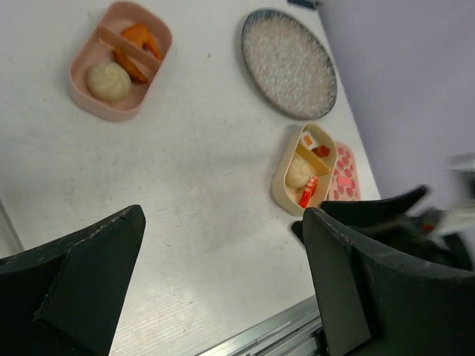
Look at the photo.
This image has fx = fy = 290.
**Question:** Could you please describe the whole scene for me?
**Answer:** The photo looks down on a pale tabletop holding a pink divided tray and a beige one, each with a rounded pale item and some colourful pieces in it. A grey oval item and a pink patterned item lie near the table's edge, with a dark floor beyond. Black gripper fingers reach in from the bottom of the view.

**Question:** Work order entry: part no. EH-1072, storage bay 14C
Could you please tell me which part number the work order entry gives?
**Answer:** EH-1072

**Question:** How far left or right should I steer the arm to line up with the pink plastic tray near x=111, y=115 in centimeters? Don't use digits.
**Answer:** left: sixteen centimetres

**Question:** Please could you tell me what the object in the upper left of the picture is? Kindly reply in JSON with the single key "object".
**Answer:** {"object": "pink divided tray"}

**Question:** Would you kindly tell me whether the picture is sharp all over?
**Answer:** No, the picture is rather soft, and the dark shapes at the right edge are especially blurred.

